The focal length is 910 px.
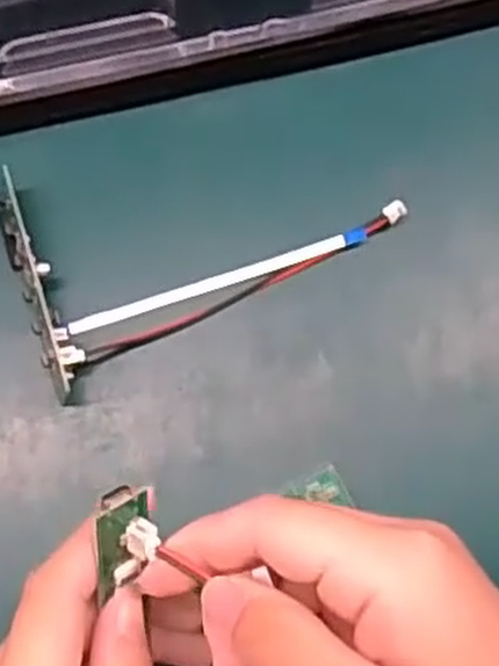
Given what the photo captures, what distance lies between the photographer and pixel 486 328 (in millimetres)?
332

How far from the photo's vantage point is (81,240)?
0.343 meters

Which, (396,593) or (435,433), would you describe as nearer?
(396,593)

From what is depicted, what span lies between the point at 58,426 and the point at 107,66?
5.07 inches

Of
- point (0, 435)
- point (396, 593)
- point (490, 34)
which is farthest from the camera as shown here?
point (490, 34)

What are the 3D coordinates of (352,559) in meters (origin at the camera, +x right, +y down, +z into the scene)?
(0.023, 0.052, 0.207)

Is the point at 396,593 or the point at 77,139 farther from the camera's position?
the point at 77,139

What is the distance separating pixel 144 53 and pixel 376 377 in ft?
0.460

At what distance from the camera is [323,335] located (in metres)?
0.331

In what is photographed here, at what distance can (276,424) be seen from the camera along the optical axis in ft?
1.060

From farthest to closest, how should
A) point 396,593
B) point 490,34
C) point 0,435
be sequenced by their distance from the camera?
point 490,34 > point 0,435 > point 396,593

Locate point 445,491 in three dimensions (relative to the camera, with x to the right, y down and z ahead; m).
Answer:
(0.069, 0.056, 0.322)

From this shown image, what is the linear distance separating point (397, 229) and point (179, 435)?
0.110 metres

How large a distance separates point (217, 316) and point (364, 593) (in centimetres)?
15.0

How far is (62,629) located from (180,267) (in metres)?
0.156

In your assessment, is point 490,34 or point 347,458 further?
point 490,34

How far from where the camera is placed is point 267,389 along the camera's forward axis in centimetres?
32.6

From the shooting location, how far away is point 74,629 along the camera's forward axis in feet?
0.724

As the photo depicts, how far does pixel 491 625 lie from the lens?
0.668ft

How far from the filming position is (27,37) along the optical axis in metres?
0.315

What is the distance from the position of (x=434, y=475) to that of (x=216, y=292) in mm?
102

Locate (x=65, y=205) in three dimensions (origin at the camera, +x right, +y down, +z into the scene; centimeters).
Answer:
(-7.0, -4.8, 34.8)

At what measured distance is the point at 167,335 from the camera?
1.083 feet
